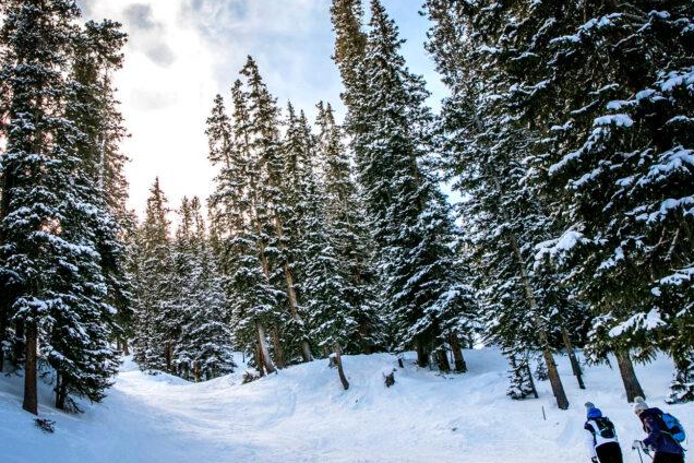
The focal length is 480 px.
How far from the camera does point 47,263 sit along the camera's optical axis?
1674 centimetres

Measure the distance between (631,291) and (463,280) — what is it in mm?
16405

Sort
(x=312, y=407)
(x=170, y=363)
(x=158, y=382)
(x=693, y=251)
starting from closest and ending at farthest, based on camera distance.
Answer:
(x=693, y=251)
(x=312, y=407)
(x=158, y=382)
(x=170, y=363)

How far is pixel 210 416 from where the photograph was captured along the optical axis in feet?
83.0

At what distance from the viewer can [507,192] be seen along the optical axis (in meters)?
19.2

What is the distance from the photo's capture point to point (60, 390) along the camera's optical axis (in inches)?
753

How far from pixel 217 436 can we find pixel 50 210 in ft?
36.6

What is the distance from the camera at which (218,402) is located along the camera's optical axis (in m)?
28.4

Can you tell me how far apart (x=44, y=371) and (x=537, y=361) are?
75.4ft

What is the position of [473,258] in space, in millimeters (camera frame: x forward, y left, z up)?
(21742, -5650, -1170)

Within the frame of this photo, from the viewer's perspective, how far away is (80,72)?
2343 cm

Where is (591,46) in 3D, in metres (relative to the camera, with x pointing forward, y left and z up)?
(9.25, -4.78, 3.62)

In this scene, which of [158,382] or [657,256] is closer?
[657,256]

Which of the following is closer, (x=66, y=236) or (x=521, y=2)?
(x=521, y=2)

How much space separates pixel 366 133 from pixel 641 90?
60.8 ft

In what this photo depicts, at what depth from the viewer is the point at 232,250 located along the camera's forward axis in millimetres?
31032

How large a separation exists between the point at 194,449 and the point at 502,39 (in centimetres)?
1673

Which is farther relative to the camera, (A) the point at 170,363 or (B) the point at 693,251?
(A) the point at 170,363

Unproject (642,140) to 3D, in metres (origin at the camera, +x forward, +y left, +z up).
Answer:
(9.20, -5.67, 1.76)

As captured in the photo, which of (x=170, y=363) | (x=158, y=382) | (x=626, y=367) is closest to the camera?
(x=626, y=367)

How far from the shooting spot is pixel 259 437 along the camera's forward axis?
66.8 feet

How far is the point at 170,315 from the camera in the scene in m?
45.0

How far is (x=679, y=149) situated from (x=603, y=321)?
4130mm
